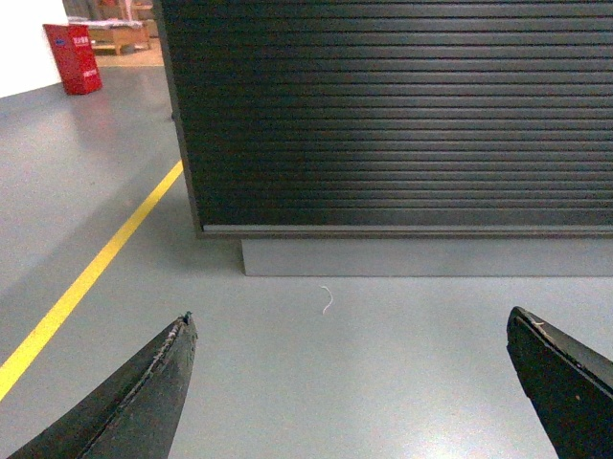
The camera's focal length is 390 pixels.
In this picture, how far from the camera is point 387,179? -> Approx. 82.4 cm.
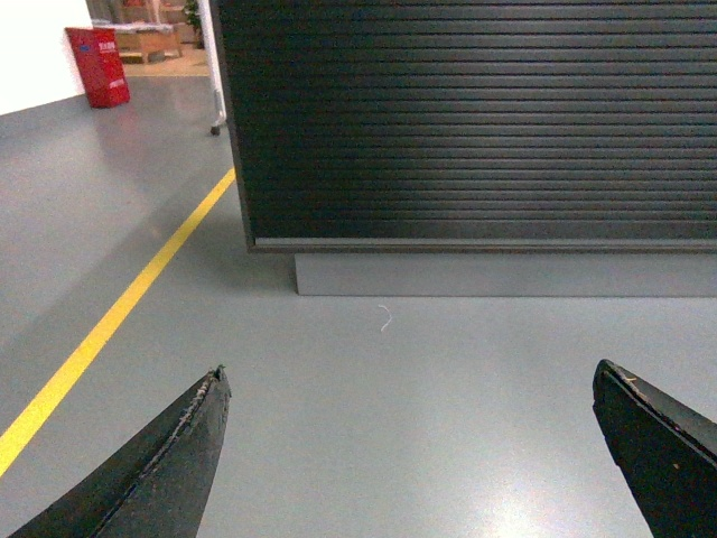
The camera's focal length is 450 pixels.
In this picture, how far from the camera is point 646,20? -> Approx. 76.3 cm.
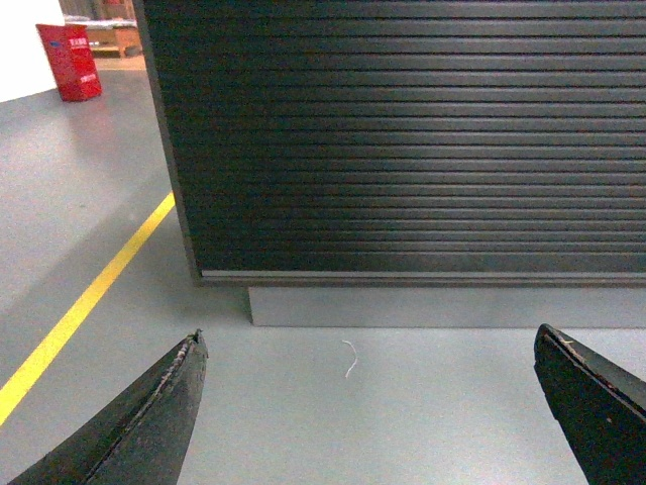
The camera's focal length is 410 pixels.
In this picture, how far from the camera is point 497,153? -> Approx. 65.7 cm.
